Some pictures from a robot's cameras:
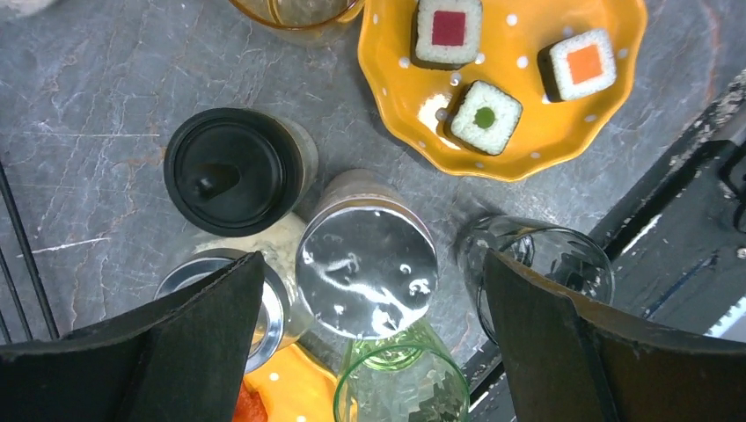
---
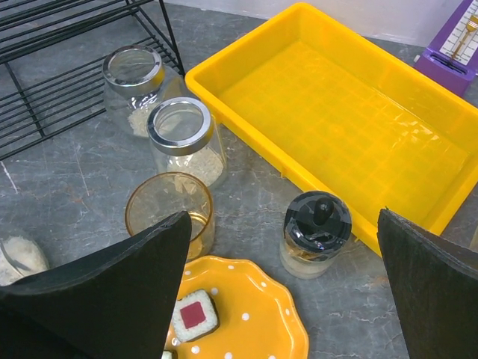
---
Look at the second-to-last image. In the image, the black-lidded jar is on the left.
